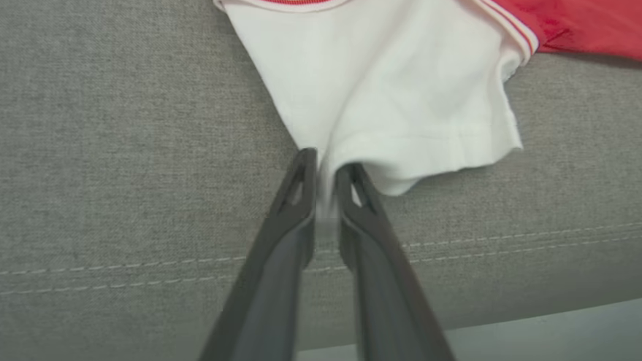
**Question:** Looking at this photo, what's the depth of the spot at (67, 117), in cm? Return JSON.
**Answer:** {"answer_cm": 12.7}

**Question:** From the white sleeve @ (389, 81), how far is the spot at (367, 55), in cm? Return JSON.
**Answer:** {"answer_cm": 2.1}

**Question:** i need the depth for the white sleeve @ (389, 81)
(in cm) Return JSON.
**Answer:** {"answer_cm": 12.1}

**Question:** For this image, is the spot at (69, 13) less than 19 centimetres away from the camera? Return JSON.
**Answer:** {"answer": true}

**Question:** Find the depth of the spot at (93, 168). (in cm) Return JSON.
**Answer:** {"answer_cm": 12.7}

